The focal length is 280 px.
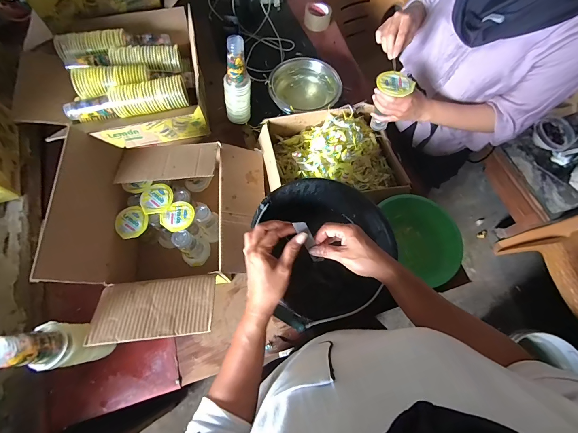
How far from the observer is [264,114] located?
92.9 centimetres

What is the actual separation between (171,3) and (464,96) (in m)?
0.858

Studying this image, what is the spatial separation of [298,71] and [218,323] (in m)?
0.787

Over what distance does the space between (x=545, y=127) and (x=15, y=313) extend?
1965 millimetres

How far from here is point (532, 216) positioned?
1.295 meters

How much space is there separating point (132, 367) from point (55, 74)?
896mm

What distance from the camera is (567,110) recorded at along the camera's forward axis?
1.278 meters

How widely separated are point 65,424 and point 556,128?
195.9cm

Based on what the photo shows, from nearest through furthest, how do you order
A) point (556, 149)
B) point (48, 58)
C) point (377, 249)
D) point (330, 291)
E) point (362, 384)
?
point (362, 384), point (377, 249), point (330, 291), point (48, 58), point (556, 149)

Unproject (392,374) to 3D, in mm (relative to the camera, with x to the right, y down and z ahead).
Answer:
(97, 146, 266)

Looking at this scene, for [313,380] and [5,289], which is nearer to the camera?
[313,380]

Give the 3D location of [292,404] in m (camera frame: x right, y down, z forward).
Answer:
(0.004, 0.168, 0.256)

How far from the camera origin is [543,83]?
1.784 ft

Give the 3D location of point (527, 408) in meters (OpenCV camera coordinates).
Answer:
(0.182, 0.147, 0.219)

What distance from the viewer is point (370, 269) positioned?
0.420m

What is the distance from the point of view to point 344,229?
0.442 meters

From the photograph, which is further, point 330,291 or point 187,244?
point 330,291

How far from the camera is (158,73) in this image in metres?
0.719

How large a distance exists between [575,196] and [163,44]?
1.681m

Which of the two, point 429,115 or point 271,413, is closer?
point 271,413

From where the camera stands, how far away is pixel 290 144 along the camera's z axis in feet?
2.659

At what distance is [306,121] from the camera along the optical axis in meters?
0.788

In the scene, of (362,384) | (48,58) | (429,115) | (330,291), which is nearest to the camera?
(362,384)
